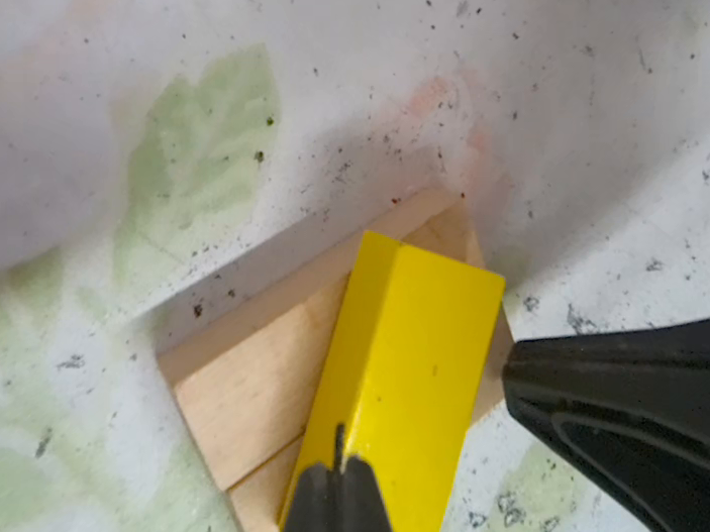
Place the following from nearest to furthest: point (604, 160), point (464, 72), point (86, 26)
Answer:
point (86, 26)
point (464, 72)
point (604, 160)

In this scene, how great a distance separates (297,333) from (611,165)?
0.11m

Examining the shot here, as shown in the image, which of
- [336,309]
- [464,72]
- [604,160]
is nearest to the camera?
[336,309]

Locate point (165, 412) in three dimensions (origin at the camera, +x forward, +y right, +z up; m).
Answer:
(0.151, -0.040, -0.027)

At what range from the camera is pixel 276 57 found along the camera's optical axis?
0.14m

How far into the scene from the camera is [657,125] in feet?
0.69

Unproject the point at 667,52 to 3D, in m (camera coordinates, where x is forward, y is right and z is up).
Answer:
(0.206, 0.097, 0.063)

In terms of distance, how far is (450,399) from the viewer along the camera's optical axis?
0.15 m

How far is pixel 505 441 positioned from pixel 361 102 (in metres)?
0.10

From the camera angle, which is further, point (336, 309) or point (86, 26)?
point (336, 309)

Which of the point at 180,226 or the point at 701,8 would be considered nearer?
the point at 180,226

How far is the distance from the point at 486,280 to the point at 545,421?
3.7cm

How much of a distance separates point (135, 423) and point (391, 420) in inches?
2.08

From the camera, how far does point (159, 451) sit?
0.15 meters

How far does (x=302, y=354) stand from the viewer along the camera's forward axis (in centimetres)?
14.8

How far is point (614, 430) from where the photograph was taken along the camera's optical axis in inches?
5.76

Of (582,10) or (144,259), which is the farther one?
(582,10)

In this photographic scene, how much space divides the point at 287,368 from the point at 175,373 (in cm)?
2.2

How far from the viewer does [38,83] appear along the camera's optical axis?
124mm

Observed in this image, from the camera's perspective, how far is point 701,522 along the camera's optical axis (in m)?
0.15

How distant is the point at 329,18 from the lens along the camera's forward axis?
0.491 ft

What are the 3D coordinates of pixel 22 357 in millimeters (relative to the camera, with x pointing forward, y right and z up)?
(135, -64, -15)

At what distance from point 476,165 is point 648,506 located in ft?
0.26
